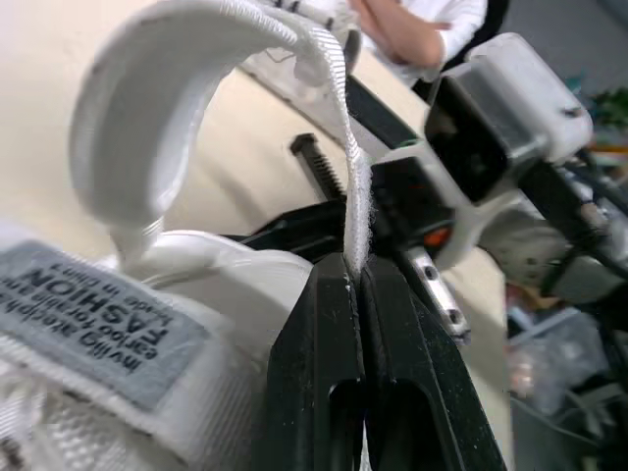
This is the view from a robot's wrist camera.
(1) Does the surface at x=534, y=190 appear deeper in the image than the surface at x=364, y=246? Reply YES or NO.
Solution: YES
(2) Range to the thin white webbing strap seen at x=356, y=211?
Solution: 9.1 centimeters
(3) What depth does the camera see the surface at x=104, y=416 at?
Solution: 6.2 centimeters
(4) What is the true 3D distance from the thin white webbing strap seen at x=356, y=211 to the surface at x=364, y=246?
Solution: 0.9 centimeters
(5) Let me know the depth of the surface at x=453, y=252.
Solution: 17.8 centimeters
(6) Give the depth of the surface at x=91, y=89 relative to the camera.
Solution: 7.8 centimeters
(7) Range to the surface at x=424, y=283?
Solution: 15.1 centimeters
